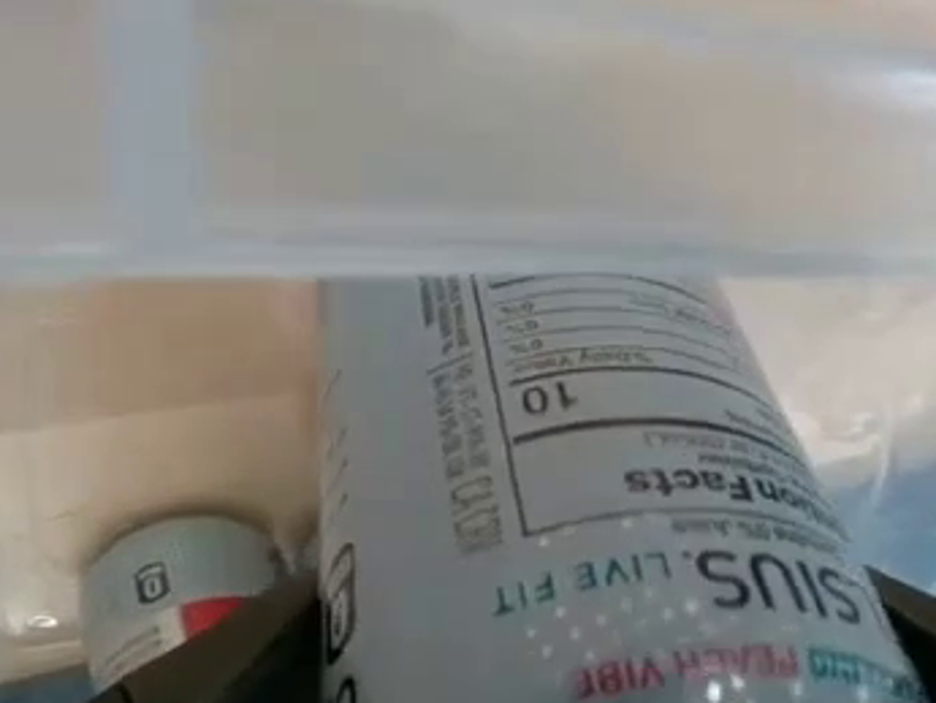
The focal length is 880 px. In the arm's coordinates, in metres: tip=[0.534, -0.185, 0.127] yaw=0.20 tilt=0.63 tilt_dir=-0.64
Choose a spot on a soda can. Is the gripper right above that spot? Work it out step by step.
Soda can: at (600, 603)
Spot straight below the gripper: (290, 198)
Gap right in the picture ≈ -0.009 m (measured in the arm's xy plane; from this camera angle, the point appears right of the landing spot)
Gap up in the picture ≈ 0.032 m (measured in the arm's xy plane; from this camera angle, the point appears below the landing spot)
Picture right, in the arm's axes = (cos(yaw), sin(yaw)) = (cos(0.20), sin(0.20)) = (0.980, 0.199)
Picture up, in the arm's axes = (-sin(yaw), cos(yaw)) = (-0.199, 0.980)
Move = gap right × picture right + gap up × picture up = -0.009 × (0.980, 0.199) + 0.032 × (-0.199, 0.980) = (-0.015, 0.030) m
Goal = tip + move = (0.534, -0.185) + (-0.015, 0.030) = (0.519, -0.155) m
Length of the move = √((-0.015)² + 0.030²) = 0.034 m
Lined up (within 0.02 m)? 0.034 ≥ 0.02, so no
